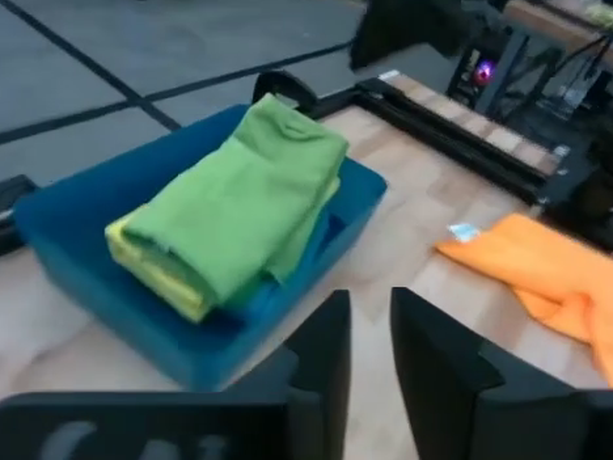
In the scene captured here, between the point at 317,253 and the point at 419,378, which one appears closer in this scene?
the point at 419,378

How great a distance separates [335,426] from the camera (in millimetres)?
64

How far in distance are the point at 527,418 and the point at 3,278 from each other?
0.380 m

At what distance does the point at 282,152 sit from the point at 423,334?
12.61 inches

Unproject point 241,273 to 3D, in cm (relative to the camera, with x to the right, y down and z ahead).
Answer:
(-4.5, 3.1, 30.3)

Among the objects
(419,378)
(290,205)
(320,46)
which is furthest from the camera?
(320,46)

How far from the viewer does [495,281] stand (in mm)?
436

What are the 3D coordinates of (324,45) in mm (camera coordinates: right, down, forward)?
(130, -1322, 3034)

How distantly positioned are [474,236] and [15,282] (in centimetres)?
42.5

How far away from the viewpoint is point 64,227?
0.332 metres

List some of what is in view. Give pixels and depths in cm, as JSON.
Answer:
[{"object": "folded yellow towel", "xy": [153, 271], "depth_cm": 31.2}]

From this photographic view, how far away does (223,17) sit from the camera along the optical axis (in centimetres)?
302.1

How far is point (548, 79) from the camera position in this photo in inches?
98.97

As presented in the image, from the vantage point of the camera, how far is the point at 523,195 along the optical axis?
0.551 metres

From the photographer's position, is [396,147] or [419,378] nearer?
[419,378]

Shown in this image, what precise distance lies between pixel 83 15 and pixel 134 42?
414mm

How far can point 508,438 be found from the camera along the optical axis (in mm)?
48

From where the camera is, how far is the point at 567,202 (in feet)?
1.727
